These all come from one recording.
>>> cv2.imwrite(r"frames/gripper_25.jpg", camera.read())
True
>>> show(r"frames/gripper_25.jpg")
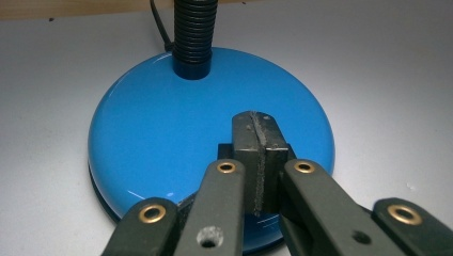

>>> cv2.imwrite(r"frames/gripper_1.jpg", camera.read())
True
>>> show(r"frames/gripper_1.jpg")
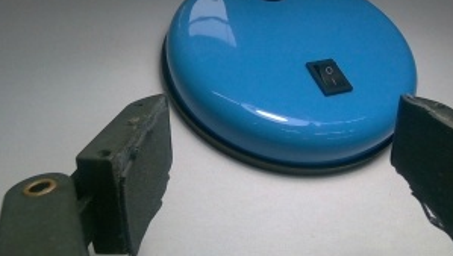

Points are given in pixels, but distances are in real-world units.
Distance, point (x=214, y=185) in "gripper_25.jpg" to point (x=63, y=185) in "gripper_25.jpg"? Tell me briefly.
The distance is about 10.1 cm.
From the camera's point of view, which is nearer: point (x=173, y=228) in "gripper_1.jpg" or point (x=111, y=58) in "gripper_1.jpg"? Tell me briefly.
Looks like point (x=173, y=228) in "gripper_1.jpg".
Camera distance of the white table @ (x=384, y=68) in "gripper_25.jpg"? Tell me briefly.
22.5 cm.
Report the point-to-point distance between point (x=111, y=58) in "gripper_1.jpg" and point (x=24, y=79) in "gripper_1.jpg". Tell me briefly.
Around 4.3 cm.
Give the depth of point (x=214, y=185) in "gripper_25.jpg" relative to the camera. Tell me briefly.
The camera is 6.4 cm from point (x=214, y=185) in "gripper_25.jpg".
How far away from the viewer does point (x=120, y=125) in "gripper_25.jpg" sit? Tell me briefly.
I'd say 11.9 cm.
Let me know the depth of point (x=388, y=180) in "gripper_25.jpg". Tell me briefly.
About 14.3 cm.
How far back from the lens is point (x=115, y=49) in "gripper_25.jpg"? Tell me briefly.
19.9 cm.
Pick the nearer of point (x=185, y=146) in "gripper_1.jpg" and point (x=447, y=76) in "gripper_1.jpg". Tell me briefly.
It looks like point (x=185, y=146) in "gripper_1.jpg" is nearer.
